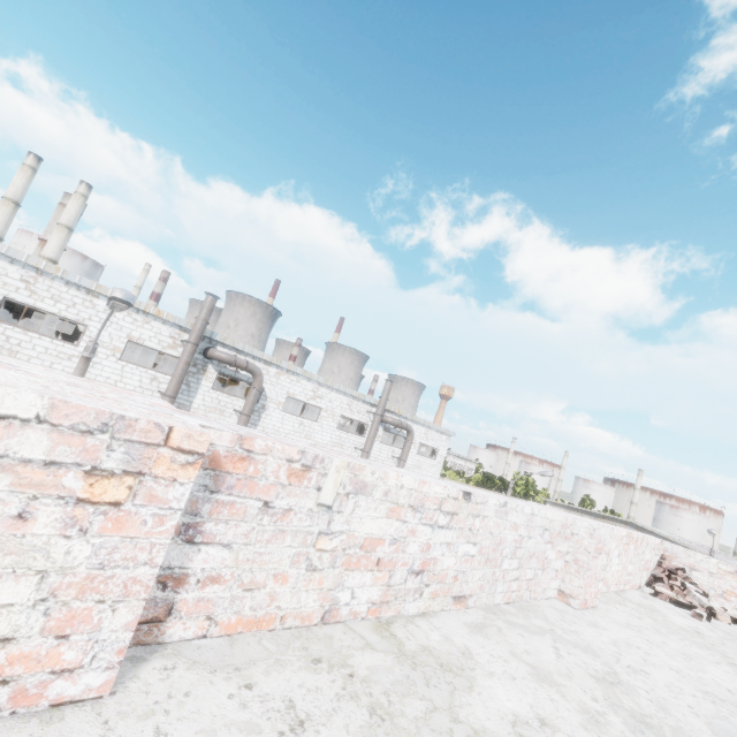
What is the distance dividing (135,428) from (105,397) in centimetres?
27

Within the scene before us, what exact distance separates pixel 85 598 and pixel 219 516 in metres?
0.47

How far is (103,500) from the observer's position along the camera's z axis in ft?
3.39

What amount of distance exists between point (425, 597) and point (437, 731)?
3.10 ft

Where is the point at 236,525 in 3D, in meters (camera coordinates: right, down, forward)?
(-0.53, 0.64, 1.50)

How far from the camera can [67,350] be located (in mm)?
16219

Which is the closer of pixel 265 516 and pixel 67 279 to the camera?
pixel 265 516

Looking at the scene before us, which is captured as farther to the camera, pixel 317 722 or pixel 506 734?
pixel 506 734

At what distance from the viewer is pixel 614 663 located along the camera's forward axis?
2568 mm

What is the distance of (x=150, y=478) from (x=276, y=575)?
2.73 feet

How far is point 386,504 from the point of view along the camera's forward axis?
203cm

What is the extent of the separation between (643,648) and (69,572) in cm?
413

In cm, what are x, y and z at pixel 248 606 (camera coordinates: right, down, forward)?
(-51, 101, 156)

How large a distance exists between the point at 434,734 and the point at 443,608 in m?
1.15

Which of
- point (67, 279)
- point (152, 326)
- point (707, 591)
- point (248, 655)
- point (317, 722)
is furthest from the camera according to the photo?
point (152, 326)

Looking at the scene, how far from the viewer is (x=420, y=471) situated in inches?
1260

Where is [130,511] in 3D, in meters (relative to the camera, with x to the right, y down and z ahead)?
(-0.70, 0.42, 1.08)

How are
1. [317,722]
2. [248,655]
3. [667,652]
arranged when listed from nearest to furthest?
[317,722], [248,655], [667,652]

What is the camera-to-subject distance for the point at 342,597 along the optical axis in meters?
1.89

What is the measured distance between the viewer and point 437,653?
193 cm

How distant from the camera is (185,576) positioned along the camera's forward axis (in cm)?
139

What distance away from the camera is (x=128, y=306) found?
845 cm

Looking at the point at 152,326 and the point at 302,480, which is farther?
the point at 152,326
